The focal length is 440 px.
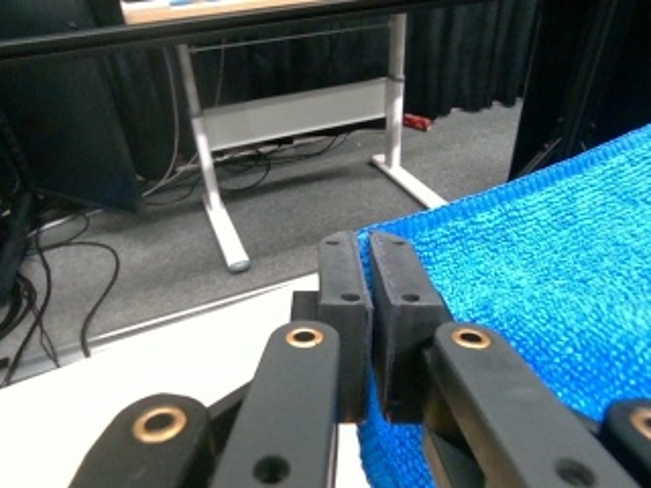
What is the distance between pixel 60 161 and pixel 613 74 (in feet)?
5.59

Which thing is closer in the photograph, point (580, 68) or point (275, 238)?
point (580, 68)

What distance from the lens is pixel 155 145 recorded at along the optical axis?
5.721ft

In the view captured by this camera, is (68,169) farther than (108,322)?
Yes

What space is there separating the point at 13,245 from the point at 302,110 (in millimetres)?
1030

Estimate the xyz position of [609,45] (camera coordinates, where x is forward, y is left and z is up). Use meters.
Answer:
(1.173, -0.751, 0.525)

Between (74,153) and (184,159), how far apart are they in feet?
1.60

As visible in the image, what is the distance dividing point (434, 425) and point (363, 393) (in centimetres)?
1.6

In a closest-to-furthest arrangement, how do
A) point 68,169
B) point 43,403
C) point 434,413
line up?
1. point 434,413
2. point 43,403
3. point 68,169

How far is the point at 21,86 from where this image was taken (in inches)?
52.35

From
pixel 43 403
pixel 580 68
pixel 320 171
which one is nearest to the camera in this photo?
pixel 43 403

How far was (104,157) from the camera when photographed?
1316mm

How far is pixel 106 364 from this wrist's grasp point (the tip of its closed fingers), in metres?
0.29

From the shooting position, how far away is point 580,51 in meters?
1.22

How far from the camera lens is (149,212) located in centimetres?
166.2

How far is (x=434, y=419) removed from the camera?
0.07 meters

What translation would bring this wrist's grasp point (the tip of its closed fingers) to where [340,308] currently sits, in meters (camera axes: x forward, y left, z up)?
(-0.033, 0.005, -0.004)

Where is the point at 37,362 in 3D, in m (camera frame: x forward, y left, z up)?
(1.120, 0.744, -0.308)

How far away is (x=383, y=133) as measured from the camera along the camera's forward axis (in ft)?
7.05

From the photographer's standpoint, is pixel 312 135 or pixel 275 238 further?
pixel 312 135

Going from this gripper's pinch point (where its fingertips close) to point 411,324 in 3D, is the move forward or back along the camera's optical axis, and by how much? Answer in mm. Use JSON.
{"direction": "back", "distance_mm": 36}

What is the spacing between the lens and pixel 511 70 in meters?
2.35

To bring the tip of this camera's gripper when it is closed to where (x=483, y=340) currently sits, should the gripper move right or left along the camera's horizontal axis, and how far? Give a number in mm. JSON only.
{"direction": "right", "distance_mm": 18}

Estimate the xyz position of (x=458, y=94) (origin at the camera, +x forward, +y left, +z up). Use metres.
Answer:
(2.315, -0.695, 0.782)

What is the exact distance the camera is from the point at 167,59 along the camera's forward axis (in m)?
1.59

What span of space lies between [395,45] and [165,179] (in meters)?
1.01

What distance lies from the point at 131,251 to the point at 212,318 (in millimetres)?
1252
